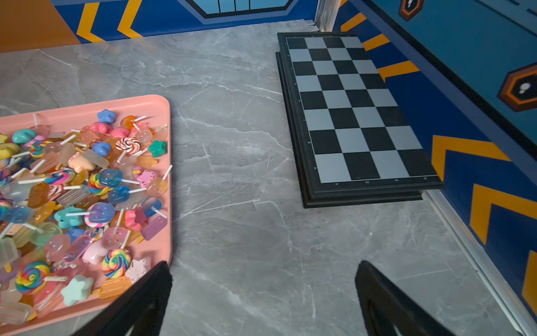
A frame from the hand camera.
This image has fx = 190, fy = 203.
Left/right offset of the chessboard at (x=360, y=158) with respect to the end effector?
Right 11.9 cm
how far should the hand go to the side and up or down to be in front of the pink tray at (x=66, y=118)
Left 31.3 cm; up 1.6 cm
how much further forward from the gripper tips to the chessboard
Around 14.9 cm
